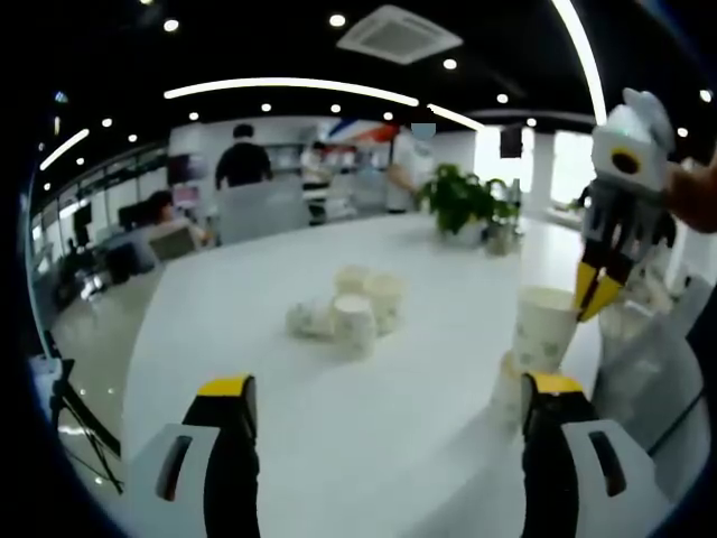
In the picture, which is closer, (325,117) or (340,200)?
(340,200)

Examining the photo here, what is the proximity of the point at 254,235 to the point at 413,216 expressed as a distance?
90.5 centimetres

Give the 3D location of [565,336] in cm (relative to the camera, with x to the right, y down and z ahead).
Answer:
(15.5, 5.2, 15.5)

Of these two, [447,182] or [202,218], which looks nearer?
[447,182]

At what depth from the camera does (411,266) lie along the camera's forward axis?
68.7cm

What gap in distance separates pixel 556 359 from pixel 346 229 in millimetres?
1029

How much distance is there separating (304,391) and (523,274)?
67.0 cm

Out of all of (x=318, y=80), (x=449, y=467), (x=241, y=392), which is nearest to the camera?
(x=241, y=392)

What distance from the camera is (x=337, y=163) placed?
4587mm

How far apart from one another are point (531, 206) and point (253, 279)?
5147mm

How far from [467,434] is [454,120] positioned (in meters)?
5.994

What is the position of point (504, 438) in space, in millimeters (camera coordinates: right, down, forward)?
(144, 192, 206)

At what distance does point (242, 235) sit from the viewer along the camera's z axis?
37.68 inches

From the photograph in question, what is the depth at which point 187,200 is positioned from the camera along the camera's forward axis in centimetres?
200.6

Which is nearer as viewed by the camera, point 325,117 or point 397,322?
point 397,322

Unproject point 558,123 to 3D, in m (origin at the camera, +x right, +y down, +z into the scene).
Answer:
(3.539, -3.053, 3.073)

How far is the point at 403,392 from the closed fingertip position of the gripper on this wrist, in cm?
19.5

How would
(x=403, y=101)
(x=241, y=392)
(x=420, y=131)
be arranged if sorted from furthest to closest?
(x=403, y=101)
(x=420, y=131)
(x=241, y=392)

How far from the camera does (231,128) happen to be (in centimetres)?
327.8

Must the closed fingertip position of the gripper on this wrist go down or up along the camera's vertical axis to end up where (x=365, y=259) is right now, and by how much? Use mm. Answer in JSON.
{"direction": "up", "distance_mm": 100}

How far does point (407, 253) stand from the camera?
0.784 meters

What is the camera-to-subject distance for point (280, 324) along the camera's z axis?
1.365ft

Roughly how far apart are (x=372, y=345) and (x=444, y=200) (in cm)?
62.1

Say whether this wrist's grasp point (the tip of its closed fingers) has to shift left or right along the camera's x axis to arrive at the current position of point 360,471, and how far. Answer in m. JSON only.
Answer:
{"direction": "left", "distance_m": 0.020}

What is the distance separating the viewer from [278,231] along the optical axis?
1.071 metres

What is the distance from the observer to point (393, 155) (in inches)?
59.21

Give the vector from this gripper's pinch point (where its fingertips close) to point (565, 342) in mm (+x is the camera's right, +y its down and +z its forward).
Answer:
(161, 8, 33)
